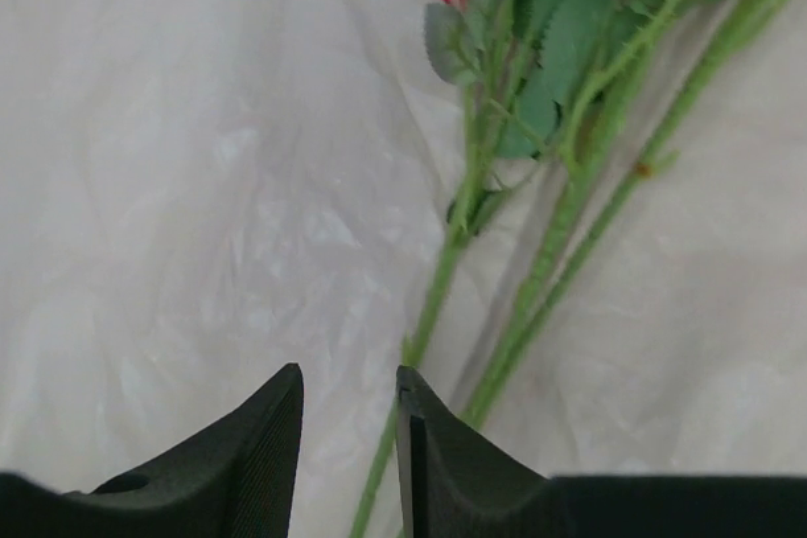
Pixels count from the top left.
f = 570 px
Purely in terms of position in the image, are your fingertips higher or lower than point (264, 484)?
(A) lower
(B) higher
B
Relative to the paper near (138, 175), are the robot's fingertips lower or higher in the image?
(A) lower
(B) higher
A
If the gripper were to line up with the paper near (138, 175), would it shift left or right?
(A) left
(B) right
A
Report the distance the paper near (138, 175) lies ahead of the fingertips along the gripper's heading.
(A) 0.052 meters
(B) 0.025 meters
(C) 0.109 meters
C
